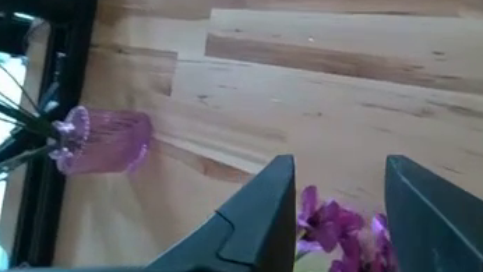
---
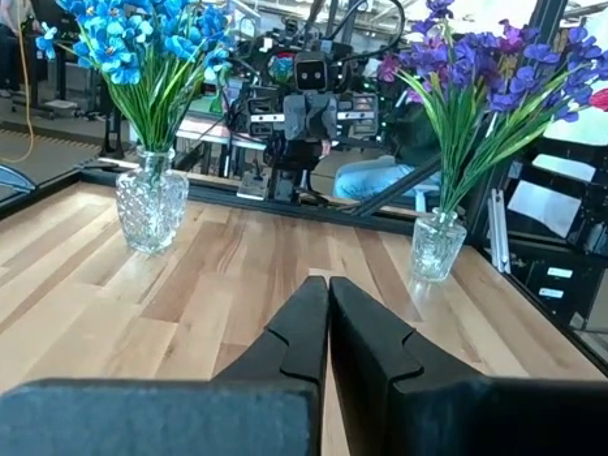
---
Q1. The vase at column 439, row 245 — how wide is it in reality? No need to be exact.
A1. 0.07 m

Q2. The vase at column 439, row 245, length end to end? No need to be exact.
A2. 0.09 m

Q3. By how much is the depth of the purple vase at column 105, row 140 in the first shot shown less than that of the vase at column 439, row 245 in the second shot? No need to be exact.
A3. 0.14 m

